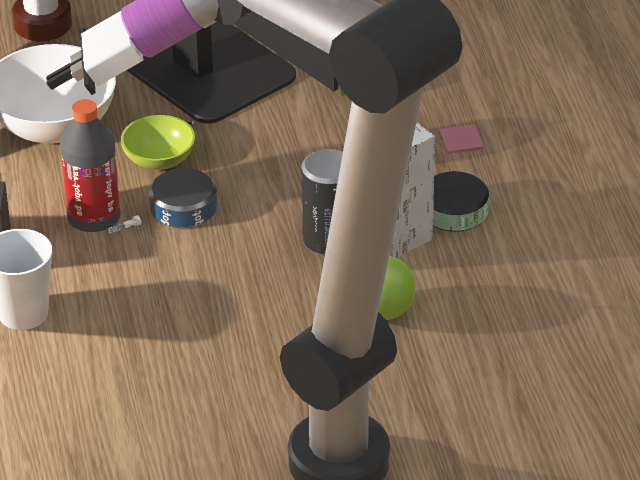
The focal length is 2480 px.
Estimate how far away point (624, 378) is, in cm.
288.5
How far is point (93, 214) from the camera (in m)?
3.078
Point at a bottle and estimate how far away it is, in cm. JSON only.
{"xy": [89, 170], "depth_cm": 303.2}
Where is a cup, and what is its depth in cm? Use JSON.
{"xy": [24, 278], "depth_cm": 289.2}
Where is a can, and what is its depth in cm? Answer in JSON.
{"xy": [183, 198], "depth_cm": 309.0}
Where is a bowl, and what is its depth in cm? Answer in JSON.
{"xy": [36, 101], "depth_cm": 329.1}
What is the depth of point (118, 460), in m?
2.789
